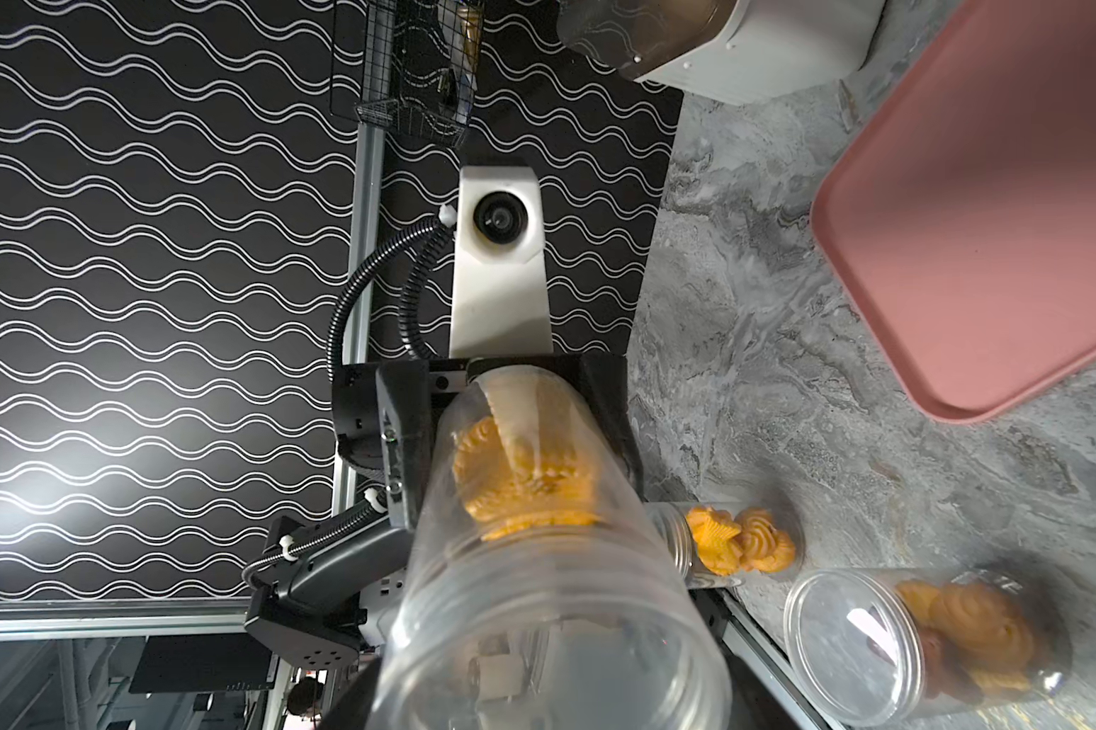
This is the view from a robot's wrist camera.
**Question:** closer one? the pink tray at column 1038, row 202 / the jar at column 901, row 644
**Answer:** The jar.

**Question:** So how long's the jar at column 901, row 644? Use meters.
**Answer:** 0.138 m.

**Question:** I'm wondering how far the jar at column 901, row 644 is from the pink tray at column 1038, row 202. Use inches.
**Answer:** 9.4 in.

